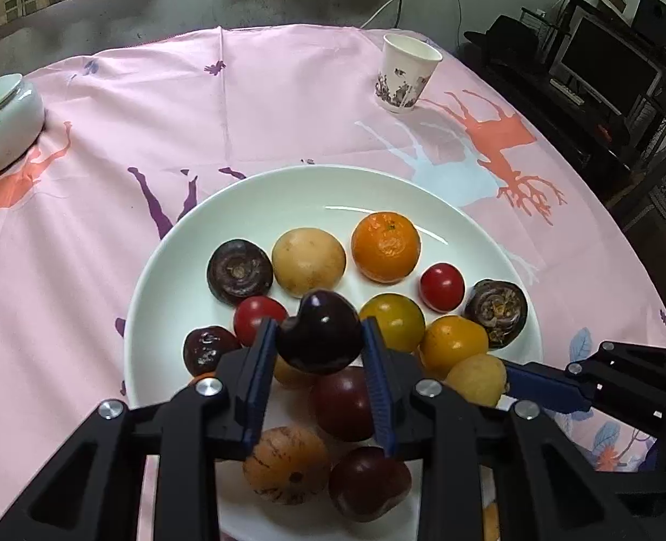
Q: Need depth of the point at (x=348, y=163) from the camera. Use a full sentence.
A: The z-distance from the camera to the point at (x=348, y=163) is 11.7 inches.
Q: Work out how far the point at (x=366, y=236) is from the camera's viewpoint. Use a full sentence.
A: From where the picture was taken, the point at (x=366, y=236) is about 8.2 inches away.
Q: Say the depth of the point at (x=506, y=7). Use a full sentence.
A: Seen from the camera, the point at (x=506, y=7) lies at a depth of 34.7 inches.
